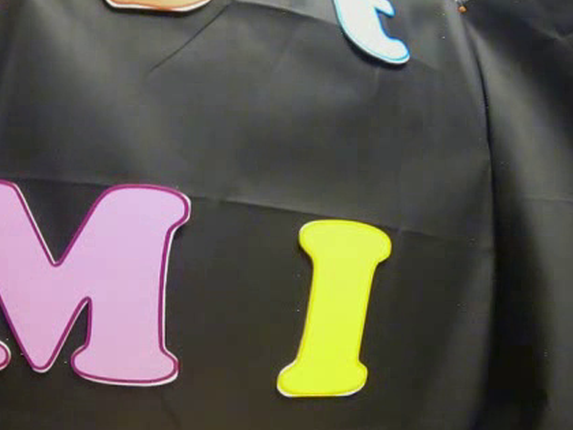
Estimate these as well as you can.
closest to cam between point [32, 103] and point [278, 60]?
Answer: Point [32, 103].
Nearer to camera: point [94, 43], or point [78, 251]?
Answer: Point [78, 251].
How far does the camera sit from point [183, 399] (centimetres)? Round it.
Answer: Approx. 58 centimetres.
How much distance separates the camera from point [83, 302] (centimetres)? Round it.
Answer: Approx. 54 centimetres.
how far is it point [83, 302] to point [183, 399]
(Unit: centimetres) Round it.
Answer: Approx. 23 centimetres.
